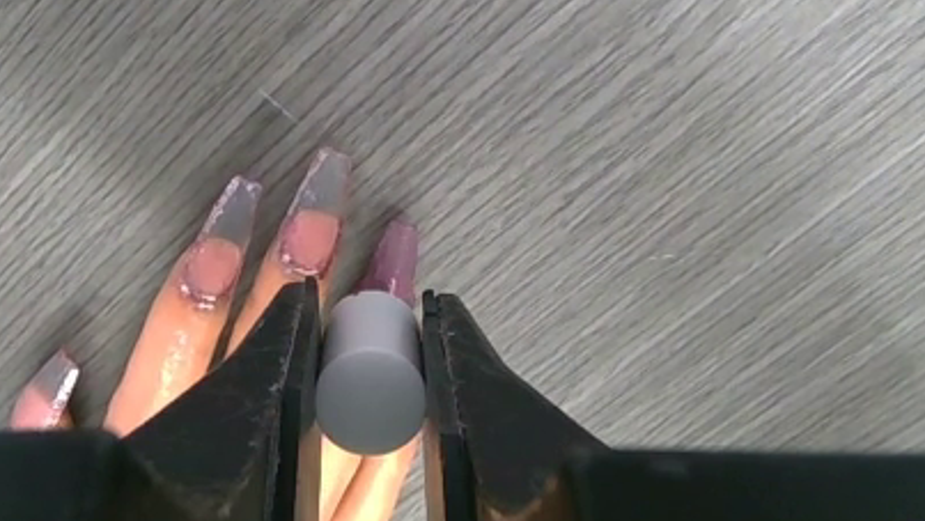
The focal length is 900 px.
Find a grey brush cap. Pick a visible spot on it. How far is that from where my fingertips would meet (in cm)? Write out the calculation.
Where the fingertips would meet: at (378, 314), depth ≈ 14.9 cm
Grey brush cap: at (370, 389), depth ≈ 12.5 cm
Ahead = object depth - fingertip depth = 12.5 - 14.9 = -2.4 cm
Right of the fingertips ≈ -0.1 cm
Down from the fingertips ≈ 0.7 cm
Distance = sqrt(ahead^2 + right^2 + down^2) = sqrt((-2.4)^2 + (-0.1)^2 + 0.7^2) = 2.5 cm
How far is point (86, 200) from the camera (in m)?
0.181
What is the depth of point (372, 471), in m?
0.195
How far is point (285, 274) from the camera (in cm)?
16.7
